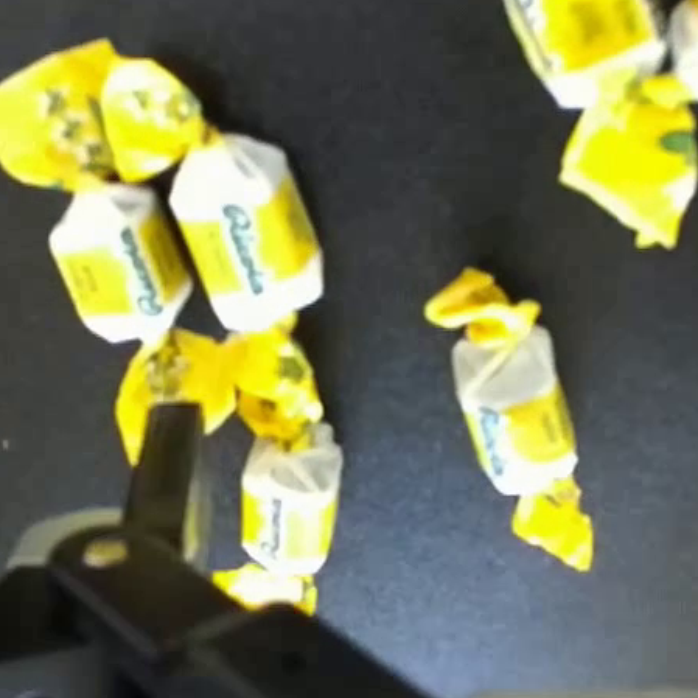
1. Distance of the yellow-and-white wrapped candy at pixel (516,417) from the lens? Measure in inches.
About 6.6in
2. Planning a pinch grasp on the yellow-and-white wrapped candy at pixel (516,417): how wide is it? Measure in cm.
About 1.5cm
